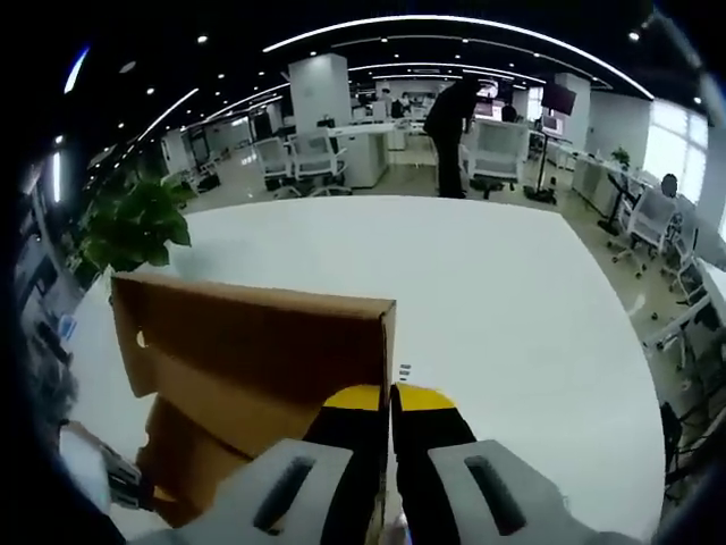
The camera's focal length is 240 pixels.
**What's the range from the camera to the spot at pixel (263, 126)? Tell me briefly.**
It's roughly 447.1 centimetres from the lens.

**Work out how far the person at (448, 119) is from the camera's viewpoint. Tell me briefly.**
193.0 centimetres, roughly.

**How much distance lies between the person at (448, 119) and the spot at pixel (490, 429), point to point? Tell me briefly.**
approx 248.8 centimetres

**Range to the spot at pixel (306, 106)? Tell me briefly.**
It's 394.2 centimetres away.

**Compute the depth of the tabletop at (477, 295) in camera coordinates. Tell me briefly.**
Somewhere near 40.2 centimetres.

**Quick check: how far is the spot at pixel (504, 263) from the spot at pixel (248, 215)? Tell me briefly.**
Around 84.0 centimetres, point to point.

